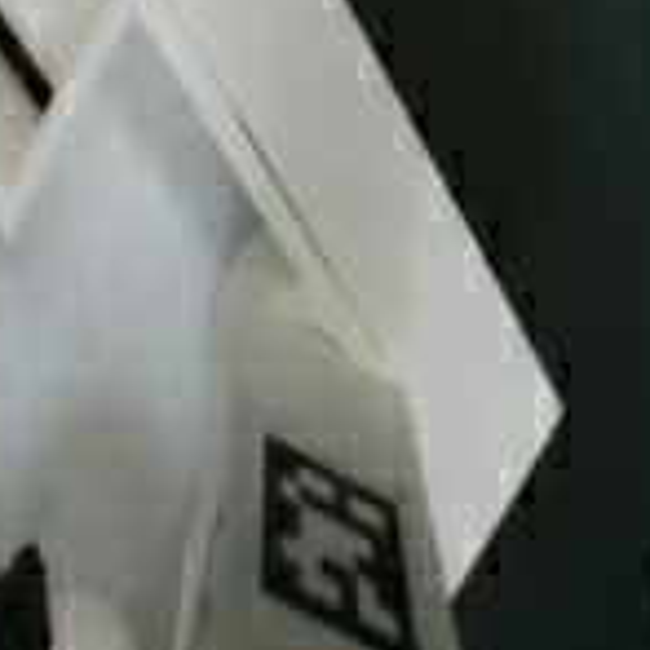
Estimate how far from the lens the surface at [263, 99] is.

about 4.6 inches

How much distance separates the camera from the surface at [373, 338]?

about 5.1 inches

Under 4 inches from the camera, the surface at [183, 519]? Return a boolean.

false

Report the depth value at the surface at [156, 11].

about 4.4 inches

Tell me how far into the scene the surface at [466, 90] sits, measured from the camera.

about 6.0 inches

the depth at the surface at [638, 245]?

about 6.6 inches

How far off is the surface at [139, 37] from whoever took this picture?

about 5.4 inches

